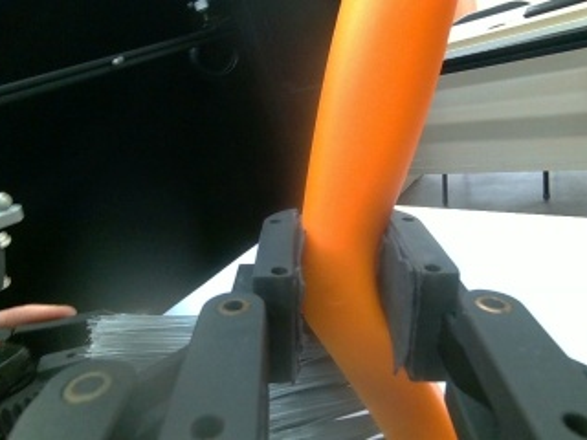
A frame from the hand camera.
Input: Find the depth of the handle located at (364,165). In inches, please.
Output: 3.2
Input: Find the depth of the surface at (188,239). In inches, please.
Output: 52.4
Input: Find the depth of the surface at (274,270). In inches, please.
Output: 3.0
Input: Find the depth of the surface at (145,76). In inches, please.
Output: 48.6
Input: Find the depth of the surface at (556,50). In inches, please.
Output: 34.4
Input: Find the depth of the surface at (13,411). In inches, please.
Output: 5.6
